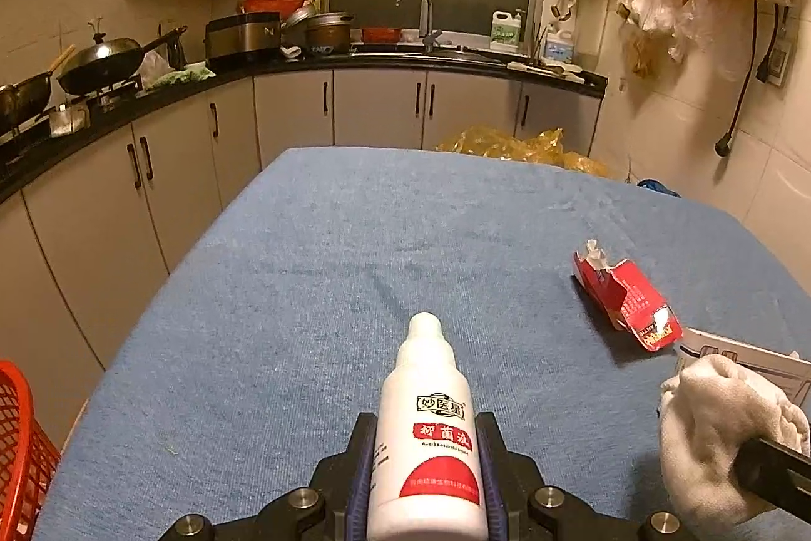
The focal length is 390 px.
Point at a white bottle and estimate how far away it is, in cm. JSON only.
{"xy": [426, 491], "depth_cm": 8.1}
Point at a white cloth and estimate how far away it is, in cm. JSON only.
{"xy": [718, 406], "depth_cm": 9.6}
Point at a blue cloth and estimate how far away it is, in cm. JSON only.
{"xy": [248, 369], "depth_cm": 17.7}
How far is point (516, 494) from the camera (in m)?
0.08
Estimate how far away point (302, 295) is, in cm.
22.3
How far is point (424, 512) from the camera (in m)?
0.08
